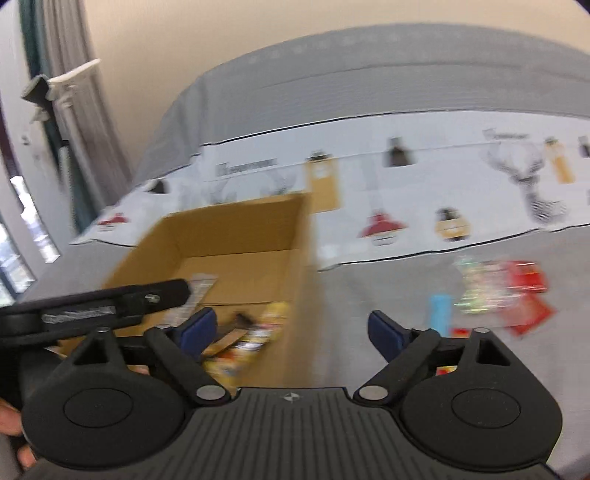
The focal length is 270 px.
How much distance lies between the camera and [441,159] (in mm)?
493

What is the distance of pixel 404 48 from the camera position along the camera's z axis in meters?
0.489

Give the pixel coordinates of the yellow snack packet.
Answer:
(258,338)

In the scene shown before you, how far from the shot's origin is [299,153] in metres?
0.551

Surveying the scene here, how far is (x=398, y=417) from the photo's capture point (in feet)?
0.162

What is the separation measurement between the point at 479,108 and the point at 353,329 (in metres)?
0.568

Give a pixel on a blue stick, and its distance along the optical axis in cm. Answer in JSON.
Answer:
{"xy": [439, 308], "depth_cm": 33.5}

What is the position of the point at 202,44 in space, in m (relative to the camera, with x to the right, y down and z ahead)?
(-0.298, -0.658, 0.667)

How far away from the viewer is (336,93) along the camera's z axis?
1.764ft

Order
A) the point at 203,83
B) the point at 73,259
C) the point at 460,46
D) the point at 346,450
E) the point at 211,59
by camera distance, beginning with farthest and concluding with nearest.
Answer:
the point at 211,59 → the point at 203,83 → the point at 460,46 → the point at 73,259 → the point at 346,450

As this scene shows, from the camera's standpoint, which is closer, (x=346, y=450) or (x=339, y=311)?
(x=346, y=450)

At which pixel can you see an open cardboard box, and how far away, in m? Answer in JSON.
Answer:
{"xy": [236, 222], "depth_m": 0.468}

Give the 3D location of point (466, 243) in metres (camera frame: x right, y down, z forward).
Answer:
(0.298, -0.011, 0.418)

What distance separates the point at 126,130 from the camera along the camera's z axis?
0.876m

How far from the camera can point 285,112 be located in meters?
0.559

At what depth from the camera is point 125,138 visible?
89.7cm

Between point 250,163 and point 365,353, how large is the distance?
44.0 centimetres

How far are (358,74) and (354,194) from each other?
0.291 meters

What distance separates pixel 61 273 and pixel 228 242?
0.311 meters

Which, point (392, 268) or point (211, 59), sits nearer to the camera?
point (392, 268)
